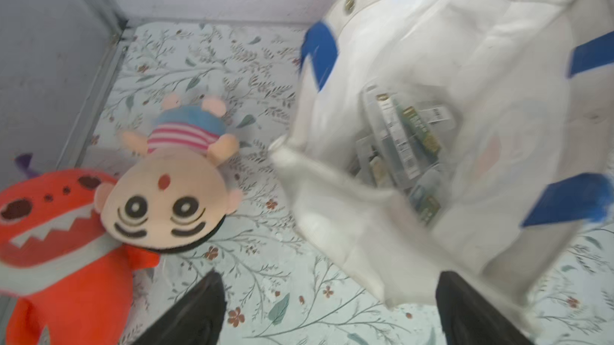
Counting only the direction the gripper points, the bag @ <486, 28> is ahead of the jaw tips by 24.8 centimetres.
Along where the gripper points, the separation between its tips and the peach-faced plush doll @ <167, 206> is 12.6 centimetres.
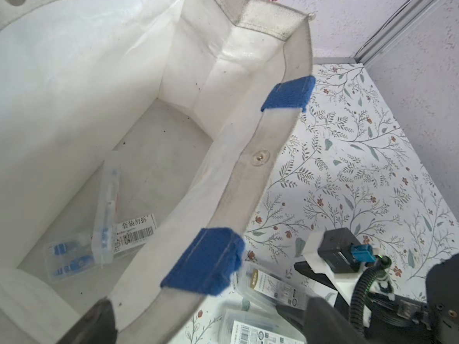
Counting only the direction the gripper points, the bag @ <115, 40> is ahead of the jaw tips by 19.8 centimetres.
